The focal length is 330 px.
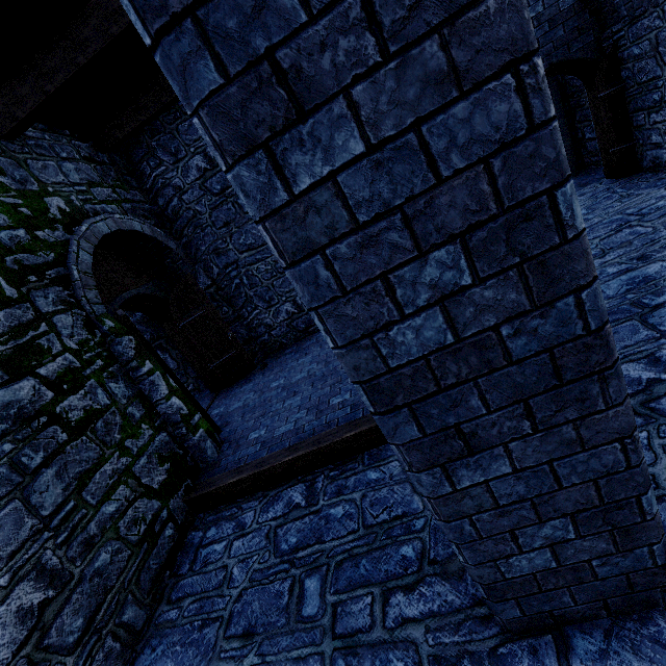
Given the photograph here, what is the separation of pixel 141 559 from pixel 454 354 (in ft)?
14.6

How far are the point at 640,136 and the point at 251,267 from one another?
336 inches

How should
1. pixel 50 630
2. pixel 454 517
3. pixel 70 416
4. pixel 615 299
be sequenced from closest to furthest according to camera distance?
pixel 454 517 < pixel 50 630 < pixel 70 416 < pixel 615 299

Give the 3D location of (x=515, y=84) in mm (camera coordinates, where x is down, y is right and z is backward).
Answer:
(-719, 529, -965)

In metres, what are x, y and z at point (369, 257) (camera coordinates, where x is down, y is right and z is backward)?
(-0.27, 0.13, -1.19)

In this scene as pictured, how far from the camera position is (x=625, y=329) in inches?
146

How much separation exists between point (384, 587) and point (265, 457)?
227cm

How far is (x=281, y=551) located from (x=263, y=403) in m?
2.93

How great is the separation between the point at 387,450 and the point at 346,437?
1.69 ft

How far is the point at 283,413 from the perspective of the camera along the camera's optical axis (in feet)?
17.8

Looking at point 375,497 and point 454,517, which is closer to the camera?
point 454,517

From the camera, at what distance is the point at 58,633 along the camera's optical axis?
2949 millimetres

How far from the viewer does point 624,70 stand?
6426mm

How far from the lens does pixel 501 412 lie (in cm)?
142

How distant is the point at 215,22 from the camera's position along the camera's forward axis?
3.11 feet

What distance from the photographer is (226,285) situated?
775cm

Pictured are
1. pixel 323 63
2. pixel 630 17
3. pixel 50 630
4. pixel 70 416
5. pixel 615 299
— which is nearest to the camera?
pixel 323 63

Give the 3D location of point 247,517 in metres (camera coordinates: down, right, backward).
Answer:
(2.34, -1.09, -4.22)

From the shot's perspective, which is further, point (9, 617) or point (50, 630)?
point (50, 630)

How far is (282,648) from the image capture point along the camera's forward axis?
269 centimetres

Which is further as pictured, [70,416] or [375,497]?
[70,416]

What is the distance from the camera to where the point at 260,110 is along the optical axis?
103 centimetres

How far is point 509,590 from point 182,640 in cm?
316
